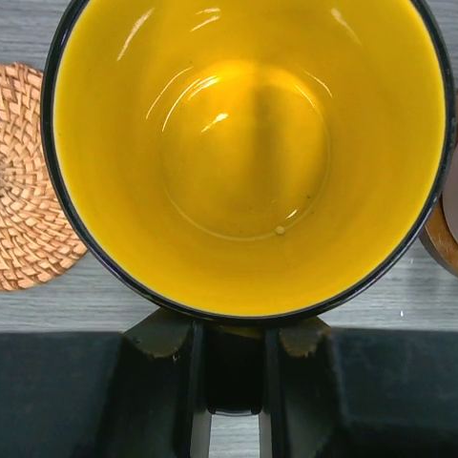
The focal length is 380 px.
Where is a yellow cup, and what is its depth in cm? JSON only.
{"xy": [246, 152], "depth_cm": 14.9}
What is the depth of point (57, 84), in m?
0.081
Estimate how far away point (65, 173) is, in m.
0.082
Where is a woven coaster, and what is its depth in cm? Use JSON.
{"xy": [5, 238], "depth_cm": 17.4}
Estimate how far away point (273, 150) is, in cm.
14.8
